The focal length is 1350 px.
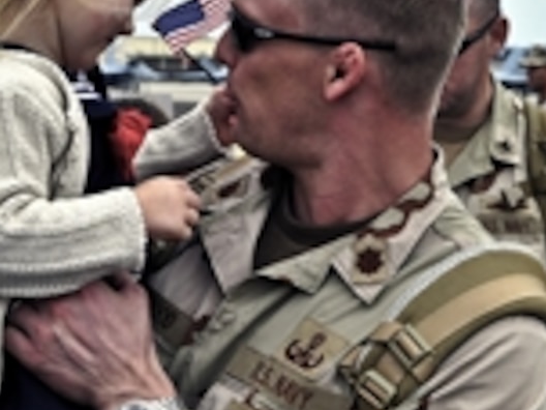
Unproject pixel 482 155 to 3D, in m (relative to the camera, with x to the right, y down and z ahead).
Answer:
(0.60, -0.14, 3.87)

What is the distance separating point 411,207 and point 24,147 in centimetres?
58

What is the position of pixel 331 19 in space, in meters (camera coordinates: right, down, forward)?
(0.09, -0.27, 1.98)

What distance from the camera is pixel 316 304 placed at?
6.52ft

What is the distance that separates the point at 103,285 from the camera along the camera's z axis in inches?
79.9

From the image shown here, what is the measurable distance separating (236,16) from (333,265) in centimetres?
41

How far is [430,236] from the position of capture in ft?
6.57

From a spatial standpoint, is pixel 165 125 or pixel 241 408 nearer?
pixel 241 408

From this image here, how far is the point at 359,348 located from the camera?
1.90 metres

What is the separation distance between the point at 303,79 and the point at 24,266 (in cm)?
48

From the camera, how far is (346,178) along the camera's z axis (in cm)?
208

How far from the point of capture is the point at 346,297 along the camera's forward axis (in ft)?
6.47

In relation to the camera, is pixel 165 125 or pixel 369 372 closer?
pixel 369 372

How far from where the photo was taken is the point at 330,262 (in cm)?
201

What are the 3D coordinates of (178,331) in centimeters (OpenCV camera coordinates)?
(-15, 20, 214)

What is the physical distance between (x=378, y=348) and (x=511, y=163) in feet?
6.79

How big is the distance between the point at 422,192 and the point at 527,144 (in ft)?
6.28

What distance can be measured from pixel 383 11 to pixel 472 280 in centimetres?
41

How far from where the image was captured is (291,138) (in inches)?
80.9

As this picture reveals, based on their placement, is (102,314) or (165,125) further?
(165,125)

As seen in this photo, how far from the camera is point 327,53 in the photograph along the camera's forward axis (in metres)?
1.99
